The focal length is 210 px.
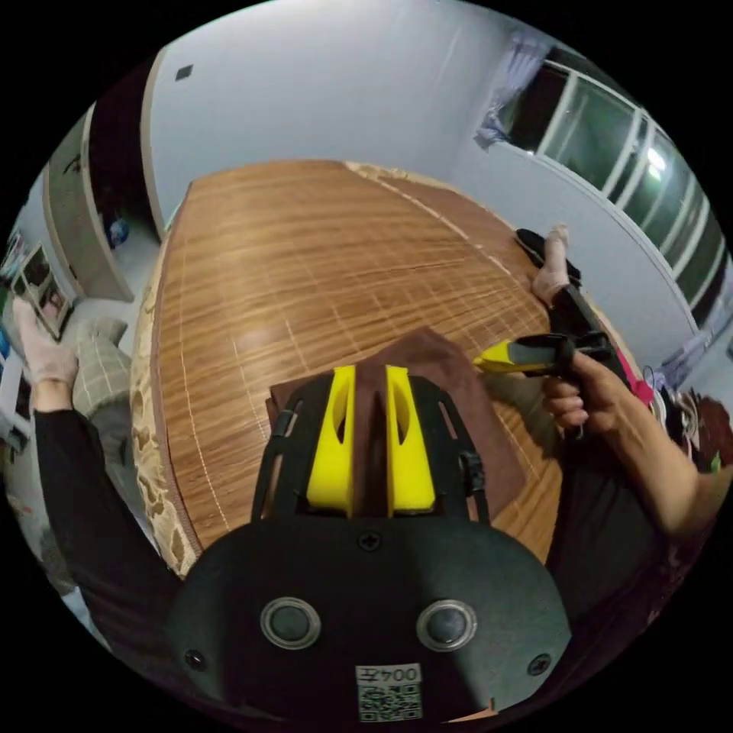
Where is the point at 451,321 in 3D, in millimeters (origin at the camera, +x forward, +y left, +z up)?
(358, -145, 91)

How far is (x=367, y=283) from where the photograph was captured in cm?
35.0

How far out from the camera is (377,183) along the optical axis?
2.288ft

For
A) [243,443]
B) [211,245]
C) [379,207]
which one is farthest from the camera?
[379,207]

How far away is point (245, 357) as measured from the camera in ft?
0.77

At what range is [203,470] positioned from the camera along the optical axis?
164mm

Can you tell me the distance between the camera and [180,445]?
0.546ft

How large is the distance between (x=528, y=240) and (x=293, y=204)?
992mm

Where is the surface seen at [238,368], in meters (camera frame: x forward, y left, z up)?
(0.225, 0.152, 0.006)

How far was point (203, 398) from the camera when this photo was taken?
0.20 m

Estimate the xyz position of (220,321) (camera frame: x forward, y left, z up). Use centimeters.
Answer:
(24.5, 20.0, 7.0)

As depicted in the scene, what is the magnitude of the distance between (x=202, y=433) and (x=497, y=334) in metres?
0.49

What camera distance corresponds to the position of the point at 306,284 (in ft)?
1.03

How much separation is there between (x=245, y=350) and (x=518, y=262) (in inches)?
36.94

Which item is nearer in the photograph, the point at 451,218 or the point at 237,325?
the point at 237,325

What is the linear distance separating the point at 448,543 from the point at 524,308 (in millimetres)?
610

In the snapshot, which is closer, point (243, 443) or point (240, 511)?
point (240, 511)

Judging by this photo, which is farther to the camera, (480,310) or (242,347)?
(480,310)

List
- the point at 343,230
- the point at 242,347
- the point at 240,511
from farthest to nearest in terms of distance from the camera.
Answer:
the point at 343,230 → the point at 242,347 → the point at 240,511

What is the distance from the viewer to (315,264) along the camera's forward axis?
0.34 meters

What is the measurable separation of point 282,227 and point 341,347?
1.091 ft

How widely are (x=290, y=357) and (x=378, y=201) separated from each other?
63.4 centimetres

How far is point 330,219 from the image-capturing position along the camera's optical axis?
0.43 meters
